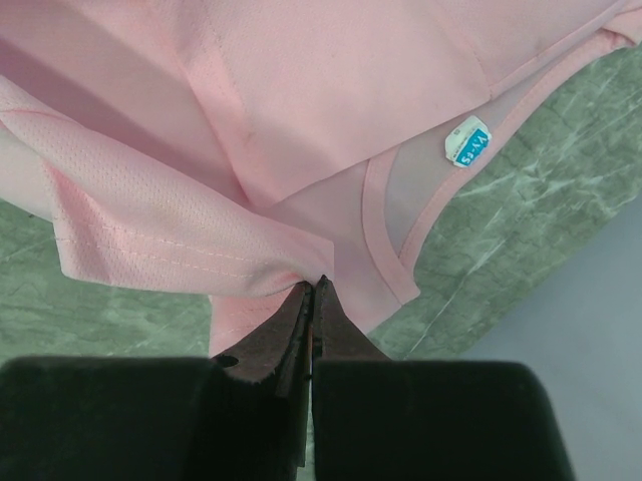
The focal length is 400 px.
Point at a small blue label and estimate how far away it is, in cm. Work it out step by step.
Location: (477, 140)
Edge pixels: (460, 165), (485, 132)
Apparent span = √((485 − 460)² + (165 − 132)²) = 41 px
Actual span ≈ 2.1 cm
Distance from the camera = focal length × actual span ÷ apparent span = 400 × 2.1 ÷ 41 = 20.5 cm
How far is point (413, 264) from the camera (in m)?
0.235
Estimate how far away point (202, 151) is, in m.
0.178
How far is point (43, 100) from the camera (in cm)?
15.4
